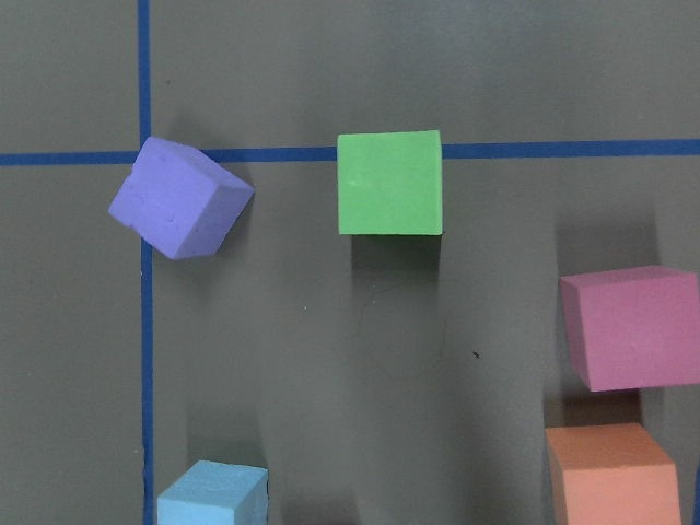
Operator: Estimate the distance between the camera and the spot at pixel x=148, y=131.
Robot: roughly 0.353 m
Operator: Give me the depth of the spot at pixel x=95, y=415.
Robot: roughly 0.366 m
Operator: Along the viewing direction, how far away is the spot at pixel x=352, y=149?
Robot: roughly 0.289 m
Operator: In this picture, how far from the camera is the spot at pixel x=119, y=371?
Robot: roughly 0.363 m
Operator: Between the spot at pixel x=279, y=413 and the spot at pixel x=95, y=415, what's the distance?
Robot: roughly 0.136 m
